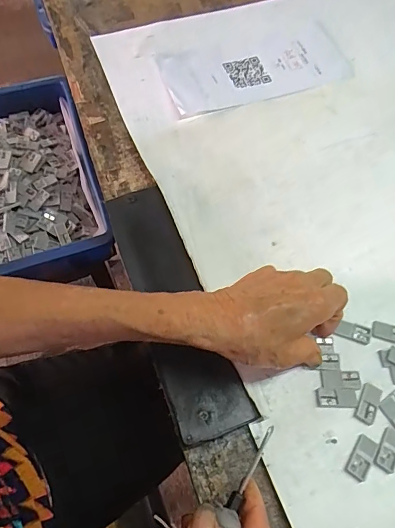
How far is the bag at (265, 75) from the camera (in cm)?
44.8
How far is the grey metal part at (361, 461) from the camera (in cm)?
27.9
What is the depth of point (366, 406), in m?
0.294
